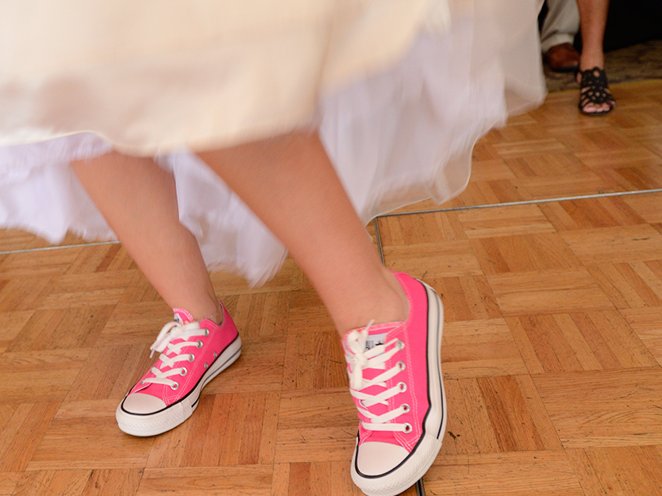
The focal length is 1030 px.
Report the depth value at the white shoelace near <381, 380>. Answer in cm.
Approx. 108.9 cm.
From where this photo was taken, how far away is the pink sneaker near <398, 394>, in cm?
Approx. 108.7 cm.
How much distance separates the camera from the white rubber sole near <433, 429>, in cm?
Approx. 108.1 cm.
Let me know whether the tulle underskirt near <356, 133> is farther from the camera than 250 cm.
No.
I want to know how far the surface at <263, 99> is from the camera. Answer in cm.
Approx. 86.3 cm.
